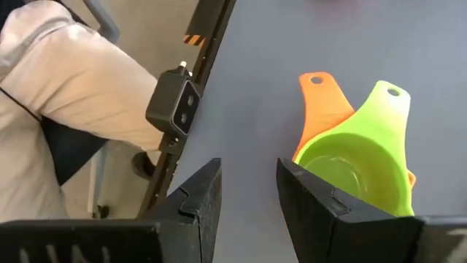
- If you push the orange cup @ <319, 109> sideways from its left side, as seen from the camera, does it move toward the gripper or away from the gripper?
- away from the gripper
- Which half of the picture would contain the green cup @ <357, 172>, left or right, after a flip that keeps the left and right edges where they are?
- right
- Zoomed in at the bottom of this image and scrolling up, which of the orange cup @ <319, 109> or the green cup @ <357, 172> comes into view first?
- the green cup
